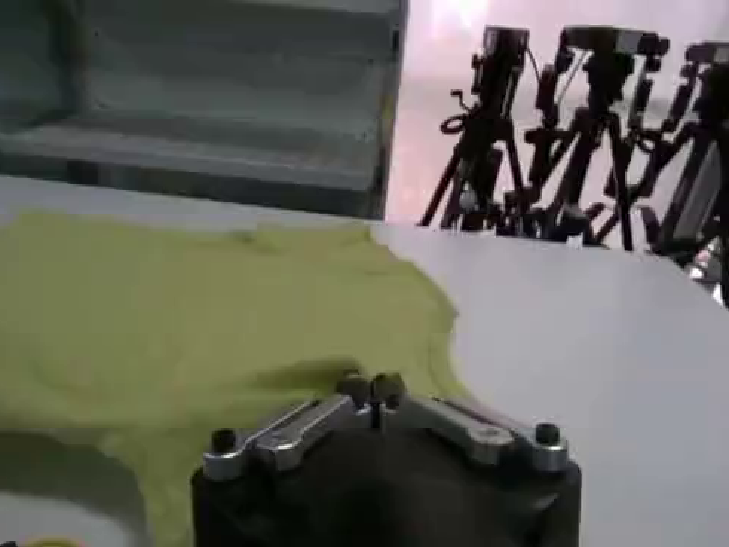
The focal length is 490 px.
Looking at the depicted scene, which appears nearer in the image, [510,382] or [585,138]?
[510,382]

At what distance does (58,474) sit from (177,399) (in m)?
0.08

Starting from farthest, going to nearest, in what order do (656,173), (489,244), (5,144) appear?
1. (656,173)
2. (5,144)
3. (489,244)

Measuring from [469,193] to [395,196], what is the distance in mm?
445

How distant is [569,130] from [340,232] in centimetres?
81.1

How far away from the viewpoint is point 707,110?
117.4 centimetres

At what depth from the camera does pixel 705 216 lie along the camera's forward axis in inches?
48.52

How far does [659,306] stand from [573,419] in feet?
0.85

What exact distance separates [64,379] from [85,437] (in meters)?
0.07

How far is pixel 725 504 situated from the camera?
1.013 feet

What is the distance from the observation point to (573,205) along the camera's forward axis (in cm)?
128.6

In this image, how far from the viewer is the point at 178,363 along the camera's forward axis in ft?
1.24

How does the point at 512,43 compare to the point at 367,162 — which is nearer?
the point at 512,43

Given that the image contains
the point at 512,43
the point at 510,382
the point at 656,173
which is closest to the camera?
the point at 510,382

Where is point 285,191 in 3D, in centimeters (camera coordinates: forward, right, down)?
(148.5, -23.7, -24.7)

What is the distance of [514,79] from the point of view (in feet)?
3.36

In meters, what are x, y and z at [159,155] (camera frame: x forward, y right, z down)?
(1.144, -0.479, -0.275)

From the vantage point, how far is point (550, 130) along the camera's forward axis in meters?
1.15

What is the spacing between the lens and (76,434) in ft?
0.97

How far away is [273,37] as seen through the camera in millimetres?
1345

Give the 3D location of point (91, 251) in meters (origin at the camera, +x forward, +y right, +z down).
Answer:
(0.532, -0.299, -0.023)

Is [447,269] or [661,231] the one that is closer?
[447,269]

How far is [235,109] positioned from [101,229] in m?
0.95
